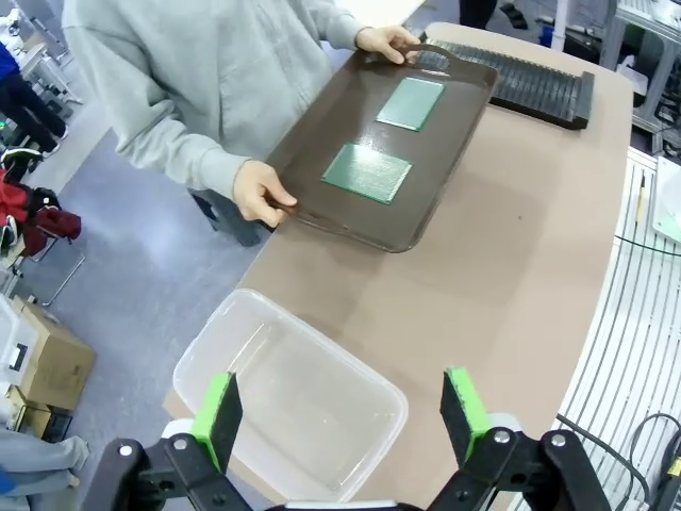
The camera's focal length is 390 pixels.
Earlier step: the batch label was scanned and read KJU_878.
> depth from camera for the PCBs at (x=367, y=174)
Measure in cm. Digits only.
55.7
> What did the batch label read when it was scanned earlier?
KJU_878
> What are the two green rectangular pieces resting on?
A dark brown tray
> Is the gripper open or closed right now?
The gripper is open, with its two jaws spread wide apart.
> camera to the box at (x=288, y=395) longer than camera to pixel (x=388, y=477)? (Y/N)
Y
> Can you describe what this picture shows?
A person in a light grey hoodie holds a brown tray with two green boards over a beige table, with an empty clear plastic tub in front of an open gripper with green pads.
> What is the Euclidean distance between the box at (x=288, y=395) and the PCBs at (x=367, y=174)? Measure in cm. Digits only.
37.1
